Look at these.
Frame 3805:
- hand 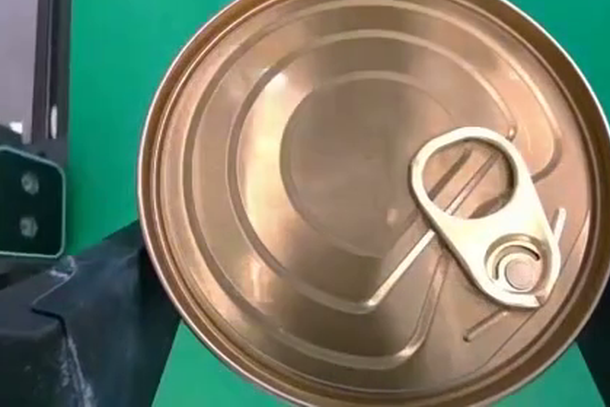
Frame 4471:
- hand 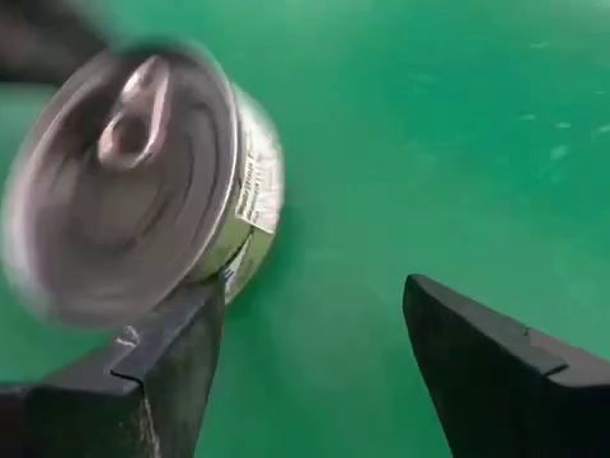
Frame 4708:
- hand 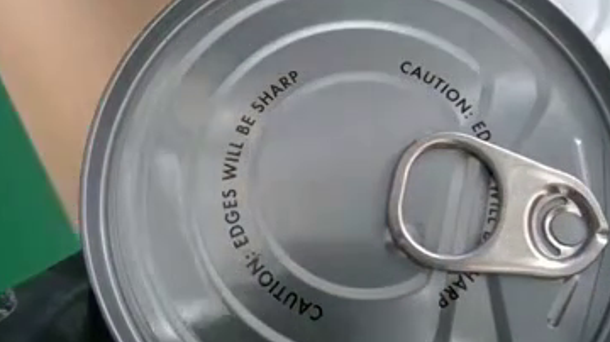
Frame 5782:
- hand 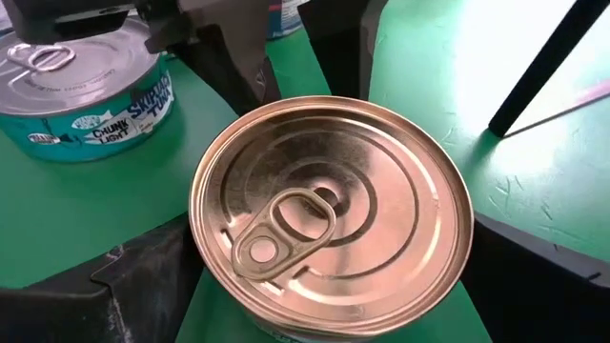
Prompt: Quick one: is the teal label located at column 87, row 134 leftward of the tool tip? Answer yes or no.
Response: Yes

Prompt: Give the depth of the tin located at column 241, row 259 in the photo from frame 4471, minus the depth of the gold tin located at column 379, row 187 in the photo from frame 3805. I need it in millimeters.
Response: 35 millimeters

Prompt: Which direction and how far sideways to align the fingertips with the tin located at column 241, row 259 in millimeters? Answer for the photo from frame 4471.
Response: 23 millimeters left

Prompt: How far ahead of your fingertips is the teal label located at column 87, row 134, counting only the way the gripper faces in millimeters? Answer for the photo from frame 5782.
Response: Roughly 37 millimeters

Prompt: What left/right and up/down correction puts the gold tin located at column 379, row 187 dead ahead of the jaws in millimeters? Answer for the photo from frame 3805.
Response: 2 millimeters left, 19 millimeters up

